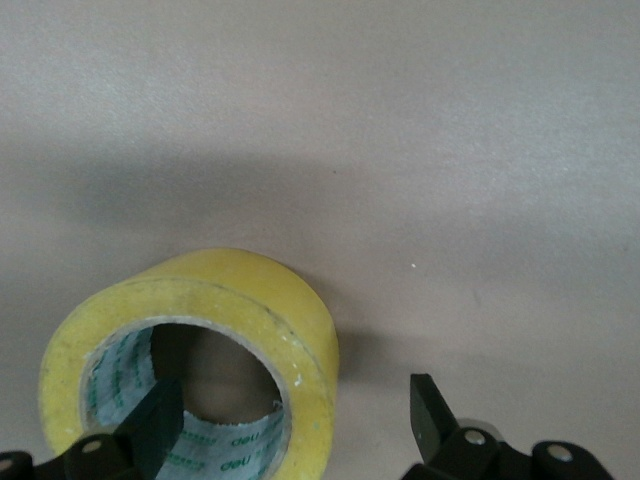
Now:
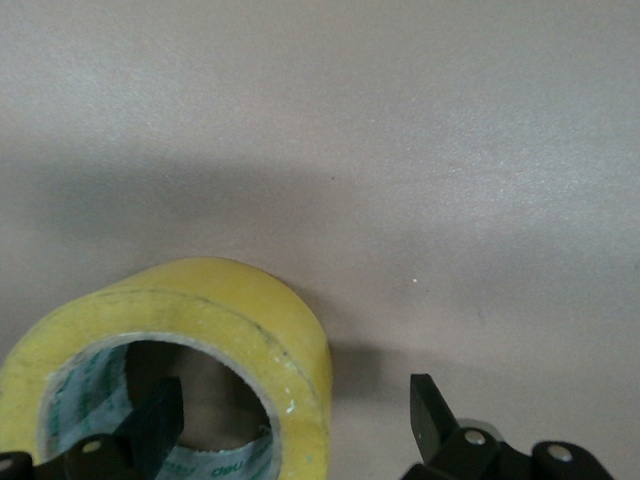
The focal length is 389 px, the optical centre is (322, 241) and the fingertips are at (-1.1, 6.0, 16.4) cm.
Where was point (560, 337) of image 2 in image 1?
[553, 316]
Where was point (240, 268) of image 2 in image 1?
[251, 257]
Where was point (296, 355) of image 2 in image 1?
[302, 334]
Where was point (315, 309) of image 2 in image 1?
[321, 294]
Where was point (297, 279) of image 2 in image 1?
[304, 266]
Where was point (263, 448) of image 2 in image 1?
[277, 421]
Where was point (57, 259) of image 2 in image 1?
[87, 252]
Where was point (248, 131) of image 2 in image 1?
[255, 130]
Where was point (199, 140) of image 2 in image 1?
[210, 140]
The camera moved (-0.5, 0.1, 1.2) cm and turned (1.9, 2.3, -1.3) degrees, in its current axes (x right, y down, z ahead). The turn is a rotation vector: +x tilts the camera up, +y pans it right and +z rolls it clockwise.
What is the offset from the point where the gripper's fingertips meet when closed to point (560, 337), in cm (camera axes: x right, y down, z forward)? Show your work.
Same point in image 1: (553, 316)
Lens distortion: small
With the camera's turn undone = (553, 316) rotated by (-1.9, -2.3, 1.3) degrees = (532, 333)
Parallax in x = 532 - 560 = -28 px
Pixels from centre = 532 - 322 = 210 px
Depth = (focal length * move right - pixels from centre * move ahead) / parallax = (389 * (-0.5) - 210 * 1.2) / (-28) = (-194.5 - 252) / (-28) = -446.5 / (-28) = 15.9 cm
Right of the camera ~ 9.9 cm
Down from the camera ~ 4.0 cm
From the fingertips = (right, down, depth) - fingertips = (9.9, 4.0, 15.9) - (-1.1, 6.0, 16.4) = (11.0, -2.0, -0.5) cm
Between the fingers? no
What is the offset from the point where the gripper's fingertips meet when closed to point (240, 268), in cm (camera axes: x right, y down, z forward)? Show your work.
Same point in image 1: (251, 257)
Lens distortion: small
With the camera's turn undone = (251, 257) rotated by (-1.9, -2.3, 1.3) degrees = (234, 268)
Parallax in x = 234 - 240 = -6 px, too small to triangulate
Depth ~ 15.0 cm
Right of the camera = (x - centre x) * depth / focal length = (240 - 322) * 15.0 / 389 = -3.2 cm
Down from the camera = (y - centre y) * depth / focal length = (268 - 241) * 15.0 / 389 = 1.0 cm
From the fingertips = (right, down, depth) - fingertips = (-3.2, 1.0, 15.0) - (-1.1, 6.0, 16.4) = (-2.1, -5.0, -1.4) cm
Between the fingers? no
